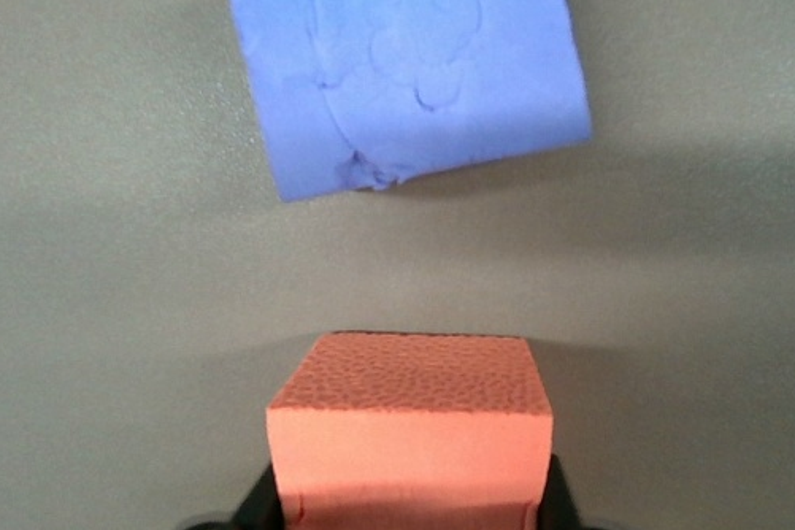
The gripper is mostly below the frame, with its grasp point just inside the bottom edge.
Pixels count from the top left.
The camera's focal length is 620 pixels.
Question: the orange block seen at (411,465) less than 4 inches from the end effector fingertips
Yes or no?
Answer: yes

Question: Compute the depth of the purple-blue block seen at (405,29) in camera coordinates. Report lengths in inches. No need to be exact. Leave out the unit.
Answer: 4

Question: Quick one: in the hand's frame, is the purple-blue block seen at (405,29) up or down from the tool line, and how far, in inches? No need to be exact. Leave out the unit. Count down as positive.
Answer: -4

